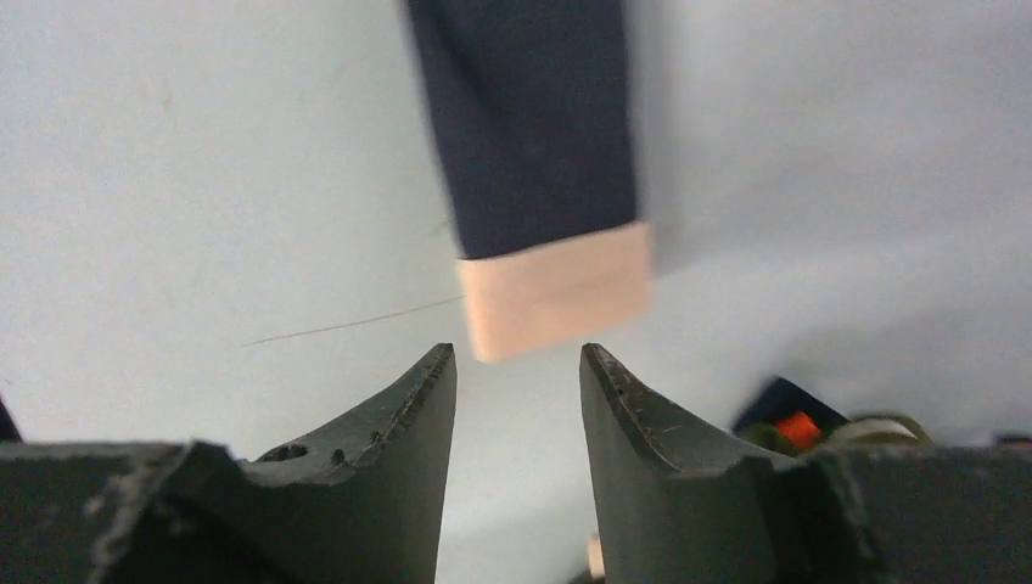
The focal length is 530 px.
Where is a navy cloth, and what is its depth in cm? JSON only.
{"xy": [521, 57], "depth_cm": 18.8}
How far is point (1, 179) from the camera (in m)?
0.18
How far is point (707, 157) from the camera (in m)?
0.22
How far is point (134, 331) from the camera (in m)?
0.20
